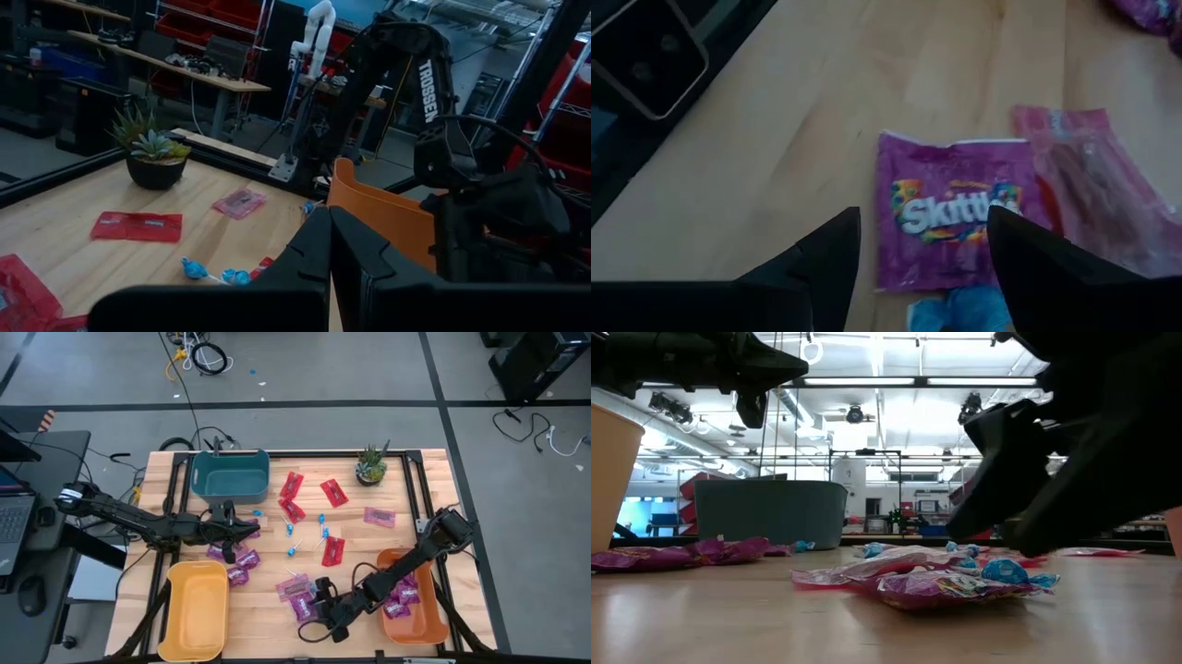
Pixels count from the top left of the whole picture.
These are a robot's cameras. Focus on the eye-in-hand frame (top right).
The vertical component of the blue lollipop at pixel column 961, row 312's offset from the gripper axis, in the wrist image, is 4 cm down.
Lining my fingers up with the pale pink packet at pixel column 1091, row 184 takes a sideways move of 9 cm to the right.
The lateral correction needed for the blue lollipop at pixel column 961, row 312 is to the right.
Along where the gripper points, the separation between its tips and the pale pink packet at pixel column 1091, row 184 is 5 cm.
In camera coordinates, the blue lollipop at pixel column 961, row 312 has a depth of 11 cm.
